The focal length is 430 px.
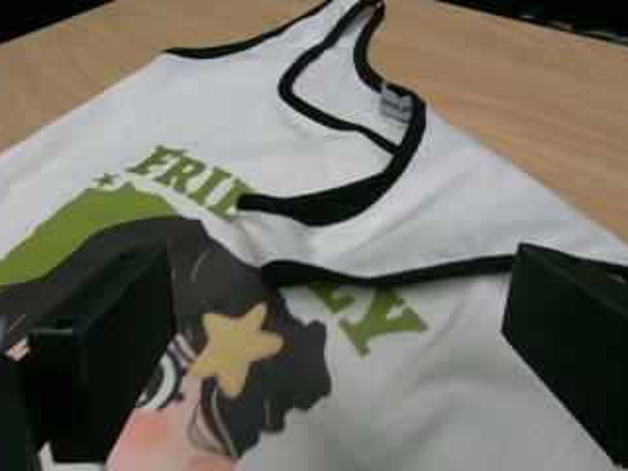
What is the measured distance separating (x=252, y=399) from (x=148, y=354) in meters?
0.076

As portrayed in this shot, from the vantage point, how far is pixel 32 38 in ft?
1.250

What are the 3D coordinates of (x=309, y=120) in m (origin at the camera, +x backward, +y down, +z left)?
(-0.261, -0.070, 0.003)

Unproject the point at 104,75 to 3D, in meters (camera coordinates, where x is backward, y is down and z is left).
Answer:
(-0.324, -0.124, 0.162)

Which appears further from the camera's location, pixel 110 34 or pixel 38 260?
pixel 110 34

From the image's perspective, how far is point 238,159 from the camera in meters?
0.235

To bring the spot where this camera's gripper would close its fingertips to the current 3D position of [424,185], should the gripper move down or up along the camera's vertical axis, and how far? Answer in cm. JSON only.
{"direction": "up", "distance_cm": 3.0}

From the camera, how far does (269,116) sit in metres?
0.267

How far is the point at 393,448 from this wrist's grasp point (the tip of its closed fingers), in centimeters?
7.0

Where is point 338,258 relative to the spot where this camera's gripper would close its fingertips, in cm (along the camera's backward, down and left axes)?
(-7.6, 0.3, -0.6)

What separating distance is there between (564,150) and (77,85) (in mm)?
333

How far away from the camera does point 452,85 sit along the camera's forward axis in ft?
0.943

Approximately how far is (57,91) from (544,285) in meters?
0.349

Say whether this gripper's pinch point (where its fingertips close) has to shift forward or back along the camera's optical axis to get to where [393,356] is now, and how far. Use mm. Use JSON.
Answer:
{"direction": "forward", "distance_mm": 46}

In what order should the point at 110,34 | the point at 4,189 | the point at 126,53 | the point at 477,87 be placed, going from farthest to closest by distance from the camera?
the point at 110,34
the point at 126,53
the point at 477,87
the point at 4,189

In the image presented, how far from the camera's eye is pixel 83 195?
224mm

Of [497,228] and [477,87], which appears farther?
[477,87]

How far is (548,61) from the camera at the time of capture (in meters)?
0.302

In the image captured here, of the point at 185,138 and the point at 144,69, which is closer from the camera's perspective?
the point at 185,138

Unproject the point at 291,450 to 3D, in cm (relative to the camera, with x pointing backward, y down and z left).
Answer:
(-14.0, 7.1, 0.8)

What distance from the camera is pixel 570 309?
0.264ft

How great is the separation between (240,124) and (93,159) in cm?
8.9

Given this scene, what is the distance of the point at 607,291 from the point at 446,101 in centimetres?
22.5

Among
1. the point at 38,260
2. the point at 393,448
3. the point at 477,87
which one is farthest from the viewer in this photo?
the point at 477,87

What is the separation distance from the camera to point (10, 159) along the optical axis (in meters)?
0.241

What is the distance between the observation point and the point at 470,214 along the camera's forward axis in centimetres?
18.5

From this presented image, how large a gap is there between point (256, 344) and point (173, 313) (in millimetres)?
74
